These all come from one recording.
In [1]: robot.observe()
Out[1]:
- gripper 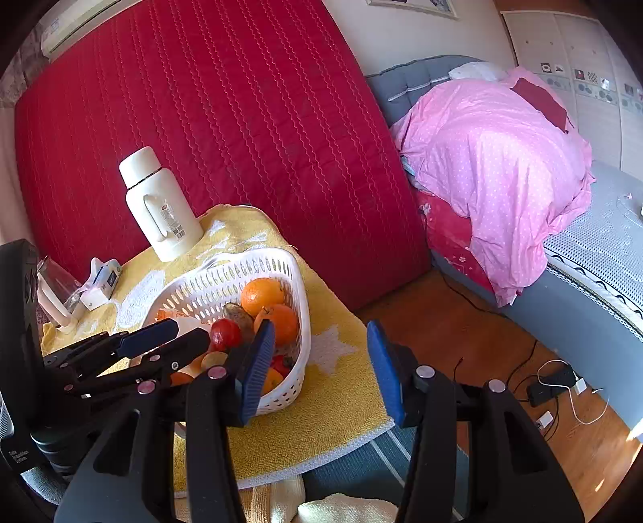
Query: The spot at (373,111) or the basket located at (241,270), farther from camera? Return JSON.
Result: {"value": "spot at (373,111)"}
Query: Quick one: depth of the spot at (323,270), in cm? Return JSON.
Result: {"value_cm": 103.8}
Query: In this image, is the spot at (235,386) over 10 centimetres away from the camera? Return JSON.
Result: {"value": false}
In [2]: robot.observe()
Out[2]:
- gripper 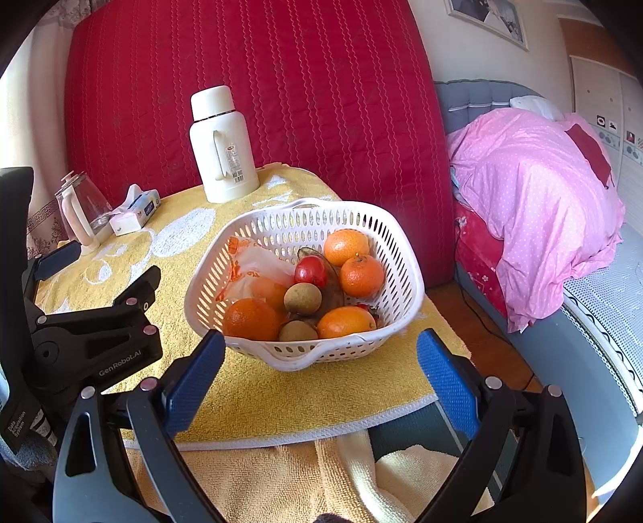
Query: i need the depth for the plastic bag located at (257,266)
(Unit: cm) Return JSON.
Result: {"value_cm": 19.8}
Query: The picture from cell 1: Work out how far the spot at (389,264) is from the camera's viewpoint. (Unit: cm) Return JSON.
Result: {"value_cm": 112.4}
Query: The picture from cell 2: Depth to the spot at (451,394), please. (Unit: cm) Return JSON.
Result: {"value_cm": 7.2}
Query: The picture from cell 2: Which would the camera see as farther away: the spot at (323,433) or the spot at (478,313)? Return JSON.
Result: {"value": "spot at (478,313)"}
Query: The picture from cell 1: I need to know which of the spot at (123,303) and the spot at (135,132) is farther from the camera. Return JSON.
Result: {"value": "spot at (135,132)"}
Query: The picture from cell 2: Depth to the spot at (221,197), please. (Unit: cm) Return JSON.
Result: {"value_cm": 47.9}
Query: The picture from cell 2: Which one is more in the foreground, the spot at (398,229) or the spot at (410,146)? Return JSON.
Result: {"value": "spot at (398,229)"}
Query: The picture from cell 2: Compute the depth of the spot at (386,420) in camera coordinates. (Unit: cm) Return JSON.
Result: {"value_cm": 14.2}
